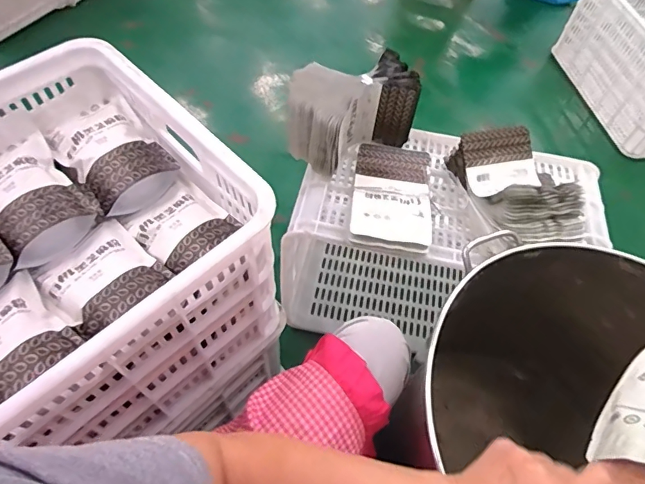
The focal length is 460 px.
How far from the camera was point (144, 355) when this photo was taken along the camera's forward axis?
542mm

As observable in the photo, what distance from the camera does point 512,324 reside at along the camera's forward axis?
1.085 meters

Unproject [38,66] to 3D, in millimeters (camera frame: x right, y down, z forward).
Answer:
(-391, -241, 636)

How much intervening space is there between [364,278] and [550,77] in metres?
1.288

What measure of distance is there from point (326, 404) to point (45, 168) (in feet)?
1.592

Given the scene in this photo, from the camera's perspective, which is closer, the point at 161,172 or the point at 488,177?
the point at 161,172

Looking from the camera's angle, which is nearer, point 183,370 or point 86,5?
point 183,370

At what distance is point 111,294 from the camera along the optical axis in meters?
0.513

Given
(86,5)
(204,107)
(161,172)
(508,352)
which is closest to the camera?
(161,172)

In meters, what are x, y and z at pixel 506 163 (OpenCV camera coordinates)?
(0.344, -0.147, 0.869)

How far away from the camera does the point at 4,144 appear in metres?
0.640

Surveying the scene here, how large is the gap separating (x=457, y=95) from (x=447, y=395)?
3.885ft

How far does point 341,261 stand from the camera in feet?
4.093

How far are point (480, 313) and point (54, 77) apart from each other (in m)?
0.997

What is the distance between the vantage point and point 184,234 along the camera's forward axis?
570 mm

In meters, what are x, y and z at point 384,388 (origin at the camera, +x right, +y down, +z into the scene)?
(0.082, 0.195, 0.620)

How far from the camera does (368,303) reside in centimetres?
120.0

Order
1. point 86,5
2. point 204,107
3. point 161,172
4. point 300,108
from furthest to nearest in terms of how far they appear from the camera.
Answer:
point 86,5
point 204,107
point 300,108
point 161,172

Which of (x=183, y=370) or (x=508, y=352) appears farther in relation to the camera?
(x=508, y=352)

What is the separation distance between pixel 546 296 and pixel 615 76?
3.527 feet

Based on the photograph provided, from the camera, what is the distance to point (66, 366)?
41.3 centimetres

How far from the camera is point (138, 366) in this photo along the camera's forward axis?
0.539m

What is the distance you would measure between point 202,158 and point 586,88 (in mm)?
1686
